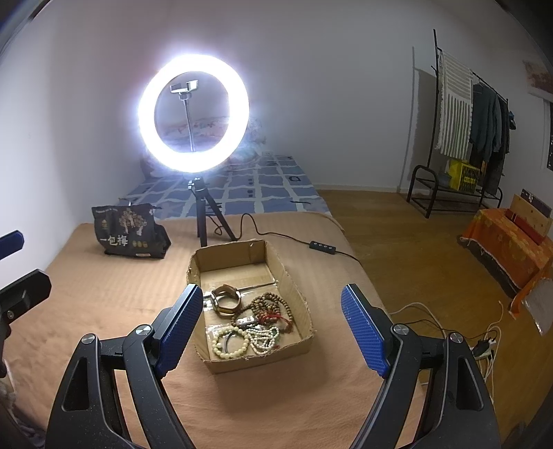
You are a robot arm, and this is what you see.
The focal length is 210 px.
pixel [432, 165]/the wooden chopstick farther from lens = Not in this picture
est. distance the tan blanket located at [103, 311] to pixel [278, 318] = 38 cm
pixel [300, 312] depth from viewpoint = 33 cm
